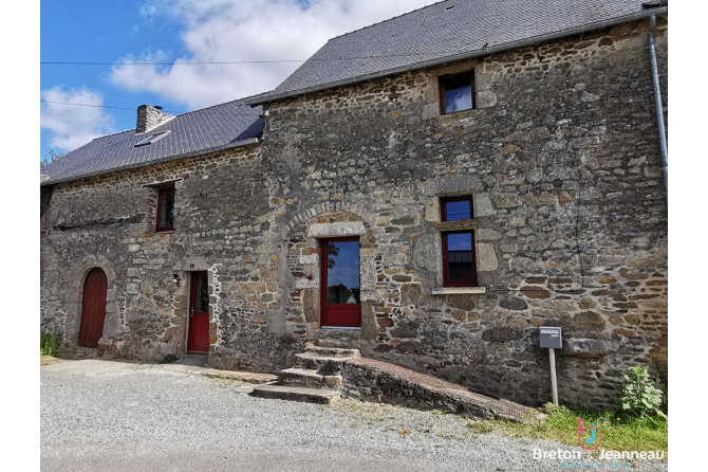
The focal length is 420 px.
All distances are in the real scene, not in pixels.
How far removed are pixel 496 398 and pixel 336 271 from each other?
2914mm

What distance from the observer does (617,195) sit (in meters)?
5.04

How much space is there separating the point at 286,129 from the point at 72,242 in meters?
5.73

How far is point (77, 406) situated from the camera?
506cm

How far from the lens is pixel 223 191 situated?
24.9 feet

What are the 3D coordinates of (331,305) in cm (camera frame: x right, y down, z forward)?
(-36, 110, 664)

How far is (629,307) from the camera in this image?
16.0ft

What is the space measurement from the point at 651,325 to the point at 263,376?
17.3 feet

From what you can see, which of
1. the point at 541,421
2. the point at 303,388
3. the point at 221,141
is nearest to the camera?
the point at 541,421

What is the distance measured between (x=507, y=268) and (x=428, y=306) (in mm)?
1170

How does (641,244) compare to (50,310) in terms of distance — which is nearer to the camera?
(641,244)

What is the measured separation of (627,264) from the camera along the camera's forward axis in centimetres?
491

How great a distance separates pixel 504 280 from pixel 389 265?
1598 mm

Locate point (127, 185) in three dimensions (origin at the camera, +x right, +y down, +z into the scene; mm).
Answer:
(-4730, -1047, 8734)

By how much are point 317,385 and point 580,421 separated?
309 cm

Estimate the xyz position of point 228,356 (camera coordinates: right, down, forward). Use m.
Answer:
(-2.14, 2.05, 7.14)

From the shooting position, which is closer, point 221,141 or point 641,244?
point 641,244

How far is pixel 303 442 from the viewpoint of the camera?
12.7ft

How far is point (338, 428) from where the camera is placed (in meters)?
4.28

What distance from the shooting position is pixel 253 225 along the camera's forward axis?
23.7ft

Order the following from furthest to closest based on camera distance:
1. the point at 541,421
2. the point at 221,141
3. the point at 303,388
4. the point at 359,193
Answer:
the point at 221,141
the point at 359,193
the point at 303,388
the point at 541,421

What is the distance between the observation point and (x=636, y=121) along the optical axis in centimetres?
505
